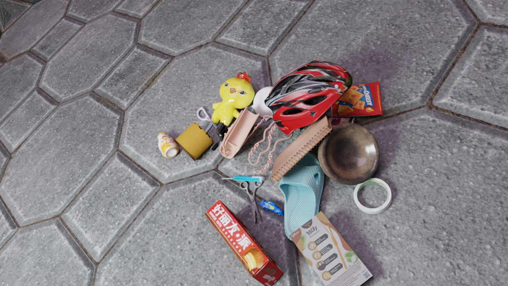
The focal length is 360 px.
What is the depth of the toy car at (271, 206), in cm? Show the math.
Edge pixels: (260, 202), (284, 213)
Actual span: about 7.4 cm
Span in pixels = sqrt((284 - 260)^2 + (213 - 202)^2) = 26 px
Distance from the camera = focal length * actual span / span in pixels = 360 * 7.4 / 26 = 102.5 cm
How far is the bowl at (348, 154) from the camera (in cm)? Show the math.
Edge pixels: (348, 122), (348, 185)
Actual span: about 16.6 cm
Span in pixels = 185 - 122 = 63 px
Distance from the camera = focal length * actual span / span in pixels = 360 * 16.6 / 63 = 94.9 cm
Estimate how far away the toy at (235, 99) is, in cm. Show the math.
Edge pixels: (250, 78), (211, 119)
Actual span: about 19.8 cm
Span in pixels = sqrt((250 - 211)^2 + (119 - 78)^2) = 57 px
Distance from the camera = focal length * actual span / span in pixels = 360 * 19.8 / 57 = 125.1 cm
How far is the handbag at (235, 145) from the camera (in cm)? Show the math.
Edge pixels: (257, 115), (225, 157)
Actual span: about 17.0 cm
Span in pixels = sqrt((257 - 225)^2 + (157 - 115)^2) = 53 px
Distance from the camera = focal length * actual span / span in pixels = 360 * 17.0 / 53 = 115.5 cm
